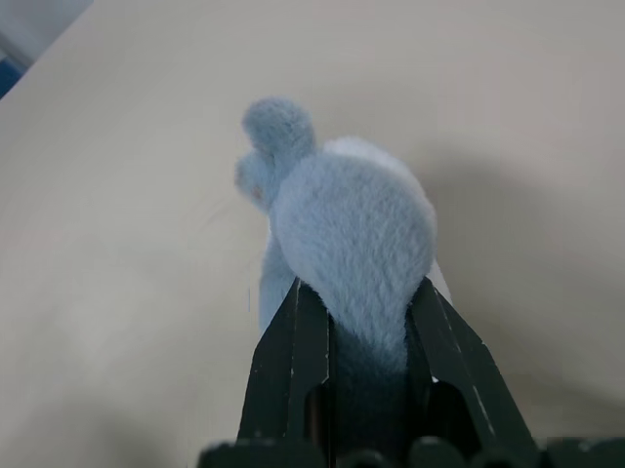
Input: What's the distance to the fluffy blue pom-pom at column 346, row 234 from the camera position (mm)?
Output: It's 71 mm away.
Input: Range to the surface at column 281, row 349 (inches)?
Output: Somewhere near 2.5 in.
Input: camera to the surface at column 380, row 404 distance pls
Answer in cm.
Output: It's 6.8 cm away.
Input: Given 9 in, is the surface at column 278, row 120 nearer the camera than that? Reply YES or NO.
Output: YES
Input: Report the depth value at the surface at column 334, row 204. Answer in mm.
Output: The depth is 73 mm.
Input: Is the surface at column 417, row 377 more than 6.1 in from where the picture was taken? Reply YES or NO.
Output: NO
